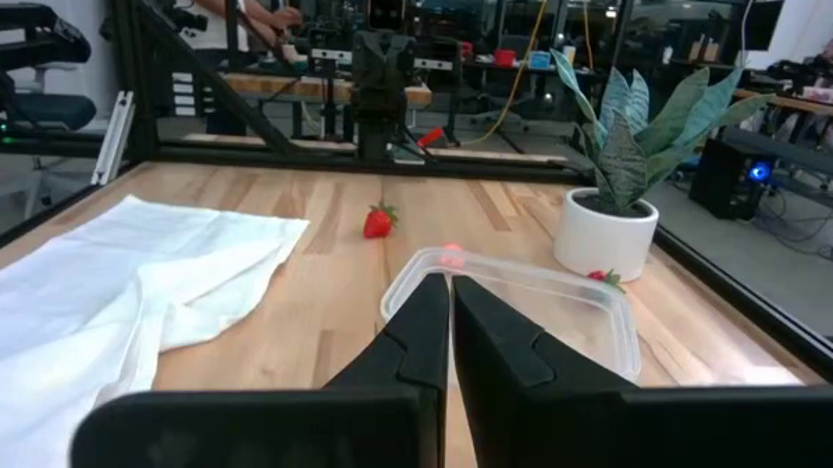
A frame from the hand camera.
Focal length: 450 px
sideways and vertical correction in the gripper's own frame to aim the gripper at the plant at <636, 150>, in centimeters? Move 19.8 cm to the right and 3.6 cm down.
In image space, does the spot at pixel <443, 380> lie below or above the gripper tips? In the picture, the spot at pixel <443, 380> is below the gripper tips.
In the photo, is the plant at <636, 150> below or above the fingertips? In the photo, the plant at <636, 150> is above the fingertips.
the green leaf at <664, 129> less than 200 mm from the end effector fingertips No
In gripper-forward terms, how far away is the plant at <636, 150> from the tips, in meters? 0.330 m.
